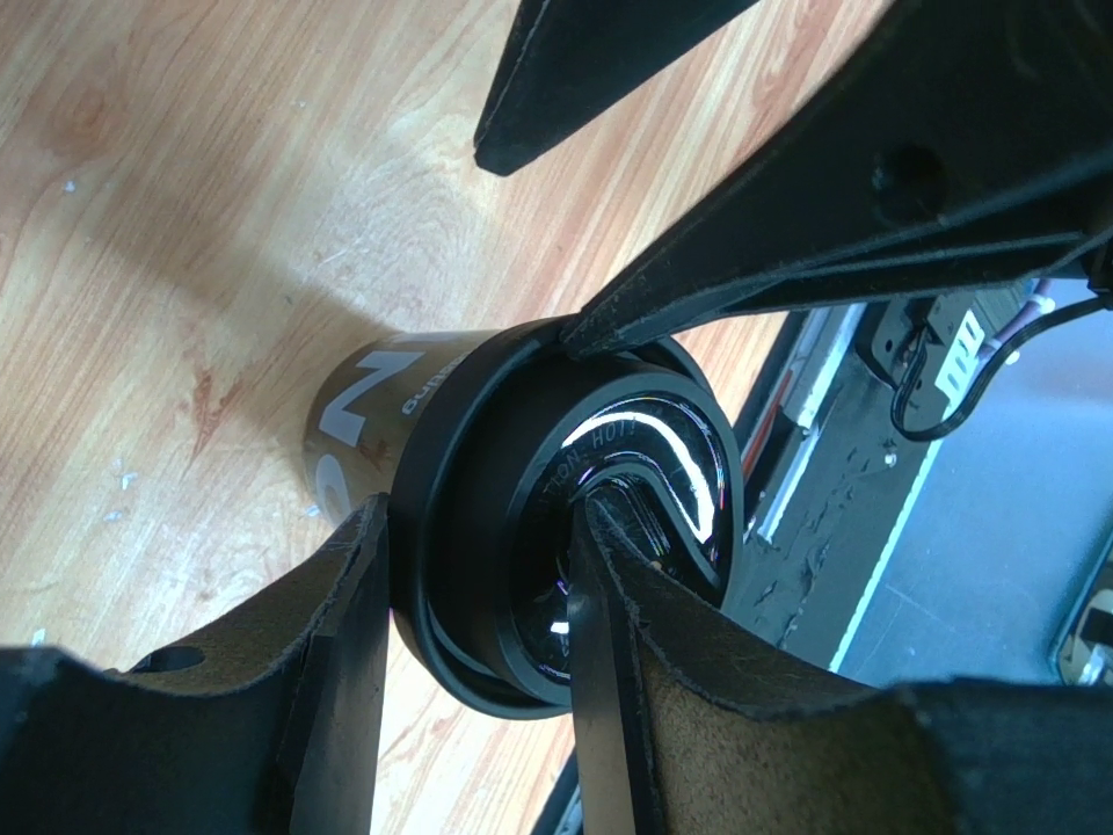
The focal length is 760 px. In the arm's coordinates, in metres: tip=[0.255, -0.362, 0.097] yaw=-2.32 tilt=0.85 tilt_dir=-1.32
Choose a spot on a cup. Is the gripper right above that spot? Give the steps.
Cup: pixel (361, 408)
Where the gripper would land: (481, 520)
Offset right in the image ≈ -0.004 m
Offset up in the image ≈ 0.015 m
Image right, in the arm's axes = (cos(yaw), sin(yaw)) = (cos(-2.32), sin(-2.32)) = (-0.681, -0.732)
Image up, in the arm's axes = (-sin(yaw), cos(yaw)) = (0.732, -0.681)
Move = offset right × image right + offset up × image up = -0.004 × (-0.681, -0.732) + 0.015 × (0.732, -0.681) = (0.014, -0.007) m
Target = tip + move = (0.255, -0.362) + (0.014, -0.007) = (0.269, -0.369) m
Distance to move = √(0.014² + (-0.007)²) = 0.016 m
Lined up (within 0.02 m)? 0.016 < 0.02, so yes
